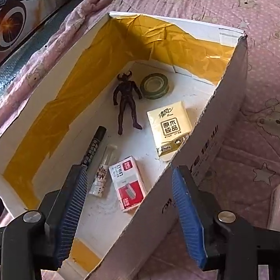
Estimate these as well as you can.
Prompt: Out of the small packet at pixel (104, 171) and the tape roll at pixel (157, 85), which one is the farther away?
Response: Probably the tape roll.

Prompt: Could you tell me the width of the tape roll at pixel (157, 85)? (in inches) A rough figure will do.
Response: Looks like 2in.

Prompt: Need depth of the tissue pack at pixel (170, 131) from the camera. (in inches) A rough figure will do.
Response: The tissue pack at pixel (170, 131) sits about 12in away.

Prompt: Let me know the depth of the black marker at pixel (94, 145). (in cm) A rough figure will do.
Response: Close to 36cm.

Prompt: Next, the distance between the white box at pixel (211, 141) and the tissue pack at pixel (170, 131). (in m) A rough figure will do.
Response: approx 0.08m

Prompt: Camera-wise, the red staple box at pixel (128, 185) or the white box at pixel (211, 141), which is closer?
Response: the white box

